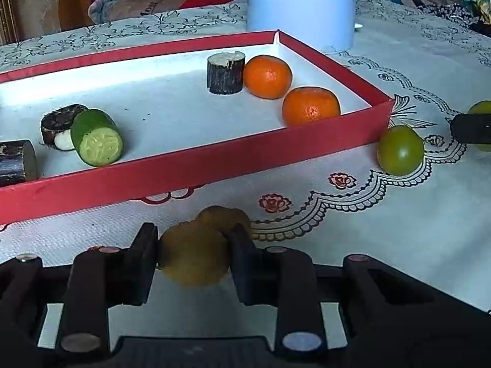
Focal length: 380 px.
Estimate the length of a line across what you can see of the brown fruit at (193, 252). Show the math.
Physical size ≈ 2.6 cm
Edges: (193, 220), (193, 286)
Apparent size = 286 - 220 = 66 px
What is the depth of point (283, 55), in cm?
39.4
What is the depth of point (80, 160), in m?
0.261
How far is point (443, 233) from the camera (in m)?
0.180
